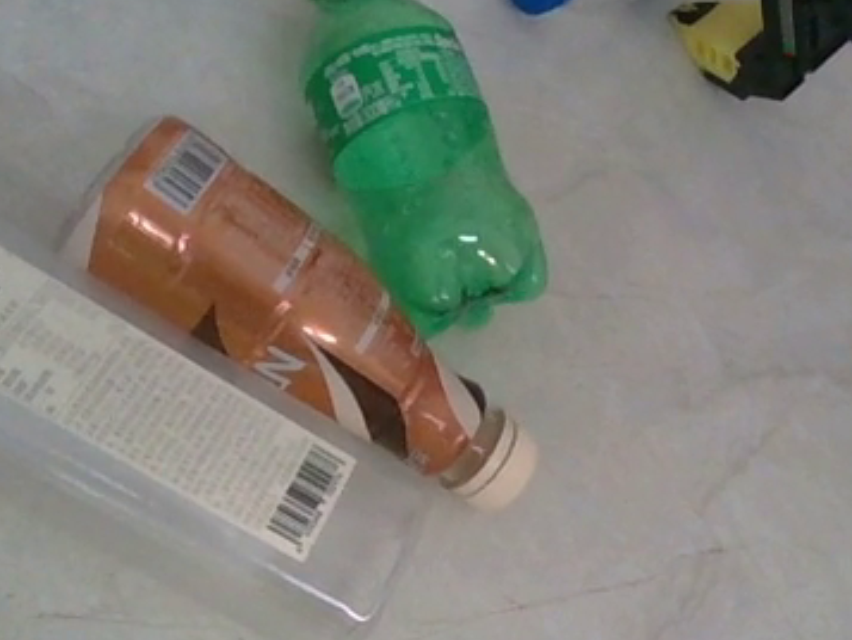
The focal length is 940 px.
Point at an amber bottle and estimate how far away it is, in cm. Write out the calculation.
Location: (278, 309)
Opposite edges: (106, 180), (524, 434)
Size in the image = √((524 - 106)² + (434 - 180)²) = 489 px
True size ≈ 15.4 cm
Distance from the camera = focal length × true size / size in the image = 940 × 15.4 / 489 = 29.6 cm
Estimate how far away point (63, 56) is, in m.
0.33
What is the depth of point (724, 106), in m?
0.49
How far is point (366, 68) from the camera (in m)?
0.32
